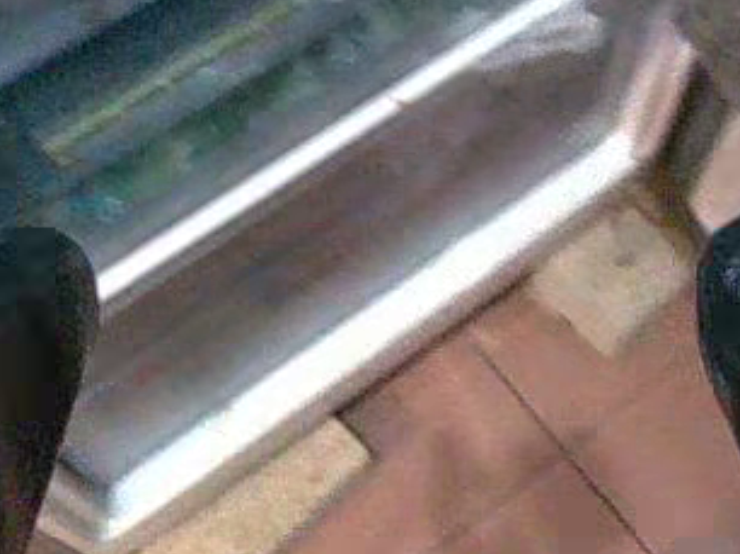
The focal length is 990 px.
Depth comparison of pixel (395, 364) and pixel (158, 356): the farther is pixel (395, 364).
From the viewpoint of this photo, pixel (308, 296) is 64.5 cm away.
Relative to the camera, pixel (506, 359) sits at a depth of 82.1 cm.
